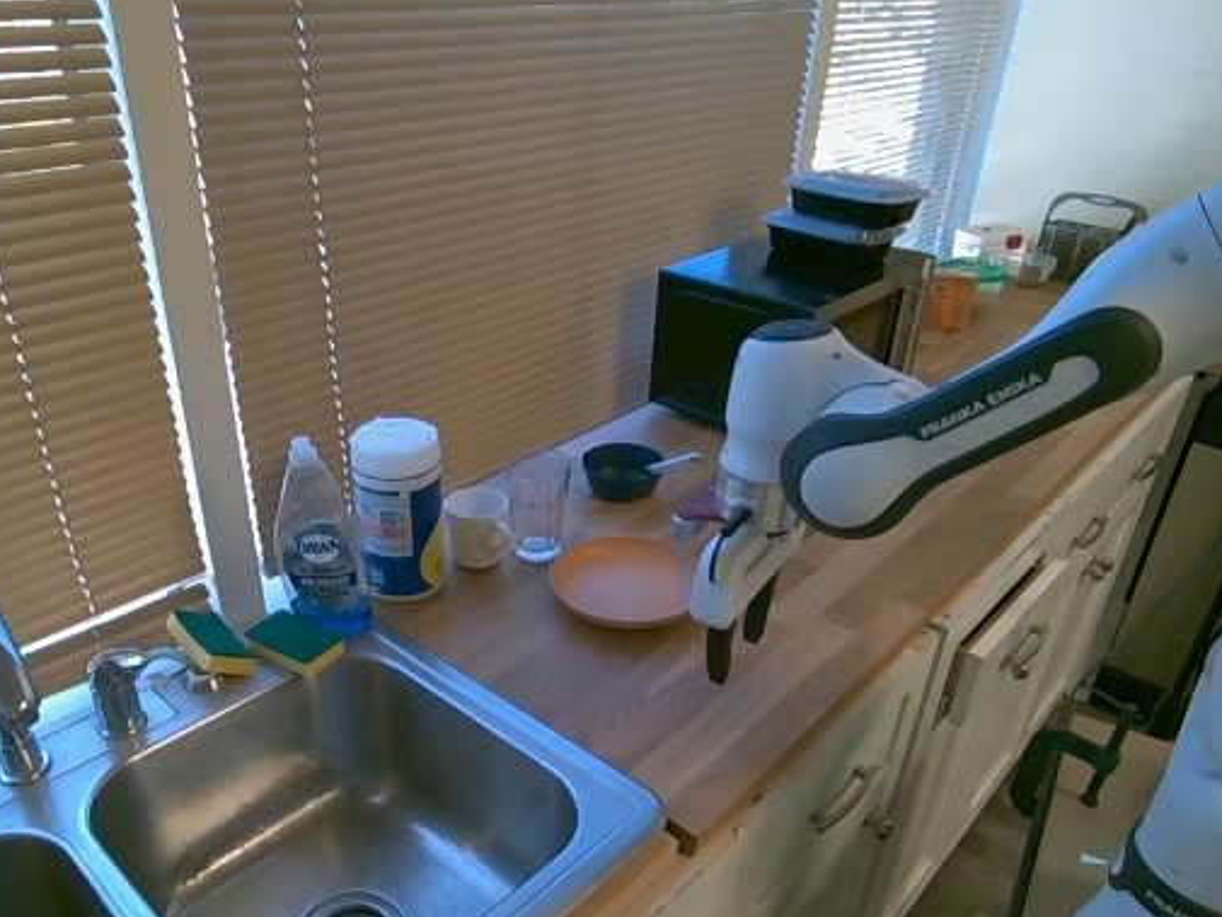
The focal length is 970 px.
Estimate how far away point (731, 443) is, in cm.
86.1
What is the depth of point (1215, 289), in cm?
61.1
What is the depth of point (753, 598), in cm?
100.0
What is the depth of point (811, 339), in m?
0.794
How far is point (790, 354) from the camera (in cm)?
79.5
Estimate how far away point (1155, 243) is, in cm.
63.4
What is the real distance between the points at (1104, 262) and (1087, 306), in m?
0.045
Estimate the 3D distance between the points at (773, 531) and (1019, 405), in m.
0.250
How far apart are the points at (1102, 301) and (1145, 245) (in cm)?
4.8
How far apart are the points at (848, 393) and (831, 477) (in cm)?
11.5
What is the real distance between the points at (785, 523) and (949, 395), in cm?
21.6
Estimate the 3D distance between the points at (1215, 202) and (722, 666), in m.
0.526
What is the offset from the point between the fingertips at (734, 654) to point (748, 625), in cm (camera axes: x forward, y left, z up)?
2.2, -2.1, 2.8
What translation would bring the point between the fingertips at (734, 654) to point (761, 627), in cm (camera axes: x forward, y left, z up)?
1.4, -3.2, 2.6
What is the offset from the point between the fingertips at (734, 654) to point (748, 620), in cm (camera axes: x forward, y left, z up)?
2.0, -2.1, 3.3
